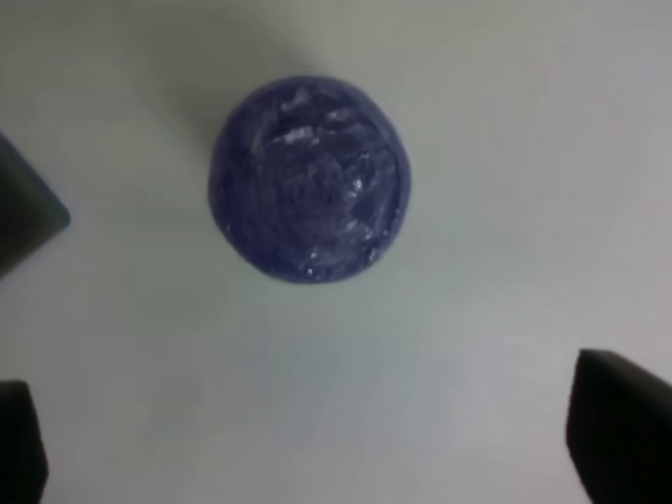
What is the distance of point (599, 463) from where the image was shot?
10.8cm

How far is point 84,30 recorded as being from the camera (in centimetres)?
26.0

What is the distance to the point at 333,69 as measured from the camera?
27.0 centimetres

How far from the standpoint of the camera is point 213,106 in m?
0.270

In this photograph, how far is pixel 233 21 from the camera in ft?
0.864

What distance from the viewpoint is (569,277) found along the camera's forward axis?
0.306m

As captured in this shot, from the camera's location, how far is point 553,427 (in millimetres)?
313

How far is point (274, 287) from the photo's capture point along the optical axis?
289mm

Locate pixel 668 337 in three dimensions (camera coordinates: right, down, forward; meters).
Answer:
(0.157, 0.042, 0.303)

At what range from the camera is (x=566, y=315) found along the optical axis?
0.303 m
